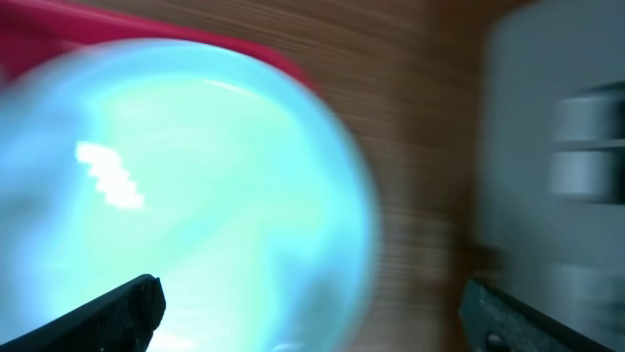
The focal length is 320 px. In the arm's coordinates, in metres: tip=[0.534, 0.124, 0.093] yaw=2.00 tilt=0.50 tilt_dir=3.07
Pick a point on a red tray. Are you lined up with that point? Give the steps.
Red tray: at (49, 27)
Going straight down, the gripper lands at: (269, 236)
Offset right in the image ≈ -0.109 m
Offset up in the image ≈ 0.106 m
Image right, in the arm's axes = (cos(yaw), sin(yaw)) = (cos(2.00), sin(2.00)) = (-0.416, 0.909)
Image up, in the arm's axes = (-sin(yaw), cos(yaw)) = (-0.909, -0.416)
Move = offset right · image right + offset up · image up = -0.109 · (-0.416, 0.909) + 0.106 · (-0.909, -0.416) = (-0.051, -0.143) m
New position = tip + move = (0.534, 0.124) + (-0.051, -0.143) = (0.483, -0.019) m
Distance to move = √((-0.051)² + (-0.143)²) = 0.152 m
Lined up (within 0.02 m)? 0.152 ≥ 0.02, so no
